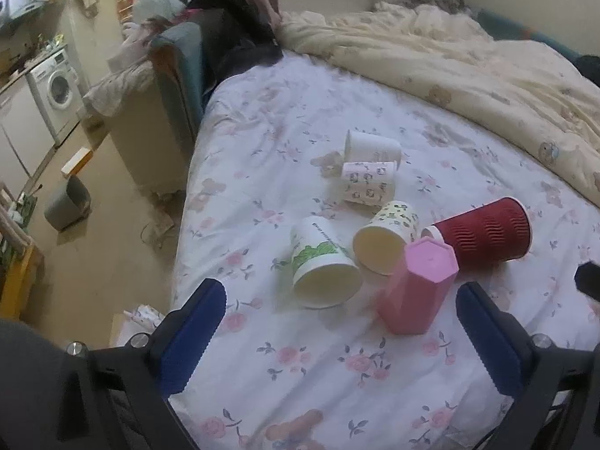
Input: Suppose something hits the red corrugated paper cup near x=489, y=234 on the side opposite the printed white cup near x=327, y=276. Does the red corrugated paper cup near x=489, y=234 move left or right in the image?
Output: Left.
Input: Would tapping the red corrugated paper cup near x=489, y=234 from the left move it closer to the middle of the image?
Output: No.
